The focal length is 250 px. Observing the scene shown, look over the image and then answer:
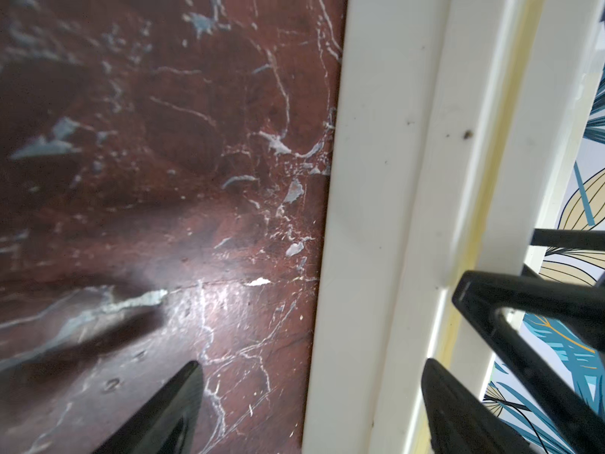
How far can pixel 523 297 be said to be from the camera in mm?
83

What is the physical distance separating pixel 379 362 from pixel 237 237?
99 mm

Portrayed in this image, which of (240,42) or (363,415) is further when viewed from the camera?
(363,415)

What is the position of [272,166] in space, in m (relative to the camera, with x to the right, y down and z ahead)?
(-0.014, -0.028, 0.126)

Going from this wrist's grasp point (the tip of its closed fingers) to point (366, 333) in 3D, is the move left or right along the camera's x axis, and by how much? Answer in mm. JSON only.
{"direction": "right", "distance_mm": 33}

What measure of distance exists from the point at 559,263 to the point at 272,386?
2.288 ft

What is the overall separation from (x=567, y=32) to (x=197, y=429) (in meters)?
0.219

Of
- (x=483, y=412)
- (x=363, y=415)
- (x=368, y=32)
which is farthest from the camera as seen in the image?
(x=363, y=415)

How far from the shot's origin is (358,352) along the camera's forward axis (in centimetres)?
14.9

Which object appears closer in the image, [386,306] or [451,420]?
[451,420]

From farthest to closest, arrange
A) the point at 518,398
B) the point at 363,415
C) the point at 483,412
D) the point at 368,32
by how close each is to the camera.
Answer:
the point at 518,398
the point at 363,415
the point at 368,32
the point at 483,412

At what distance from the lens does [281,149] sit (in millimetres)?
127

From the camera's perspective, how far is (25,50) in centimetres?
6.8

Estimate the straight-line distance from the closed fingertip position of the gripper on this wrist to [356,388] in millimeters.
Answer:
77

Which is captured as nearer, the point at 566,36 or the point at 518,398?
the point at 566,36

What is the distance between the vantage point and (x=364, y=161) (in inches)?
5.19

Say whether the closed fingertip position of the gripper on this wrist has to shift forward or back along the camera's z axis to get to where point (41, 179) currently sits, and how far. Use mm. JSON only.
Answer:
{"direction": "back", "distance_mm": 20}

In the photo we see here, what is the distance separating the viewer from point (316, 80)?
0.131 meters

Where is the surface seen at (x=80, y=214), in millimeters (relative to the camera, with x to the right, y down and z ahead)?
(-70, -4, 83)

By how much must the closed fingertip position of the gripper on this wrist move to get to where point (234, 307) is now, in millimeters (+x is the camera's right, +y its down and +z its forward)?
(-38, -12, 35)

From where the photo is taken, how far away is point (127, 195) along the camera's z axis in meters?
0.090

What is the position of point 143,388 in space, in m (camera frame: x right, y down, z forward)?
(-0.067, 0.064, 0.109)

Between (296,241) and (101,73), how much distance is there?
0.104 metres

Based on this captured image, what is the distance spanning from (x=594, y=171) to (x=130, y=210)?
0.765 meters

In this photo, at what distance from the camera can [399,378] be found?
130 mm

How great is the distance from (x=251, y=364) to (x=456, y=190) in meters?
0.135

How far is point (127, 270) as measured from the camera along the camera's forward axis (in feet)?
0.312
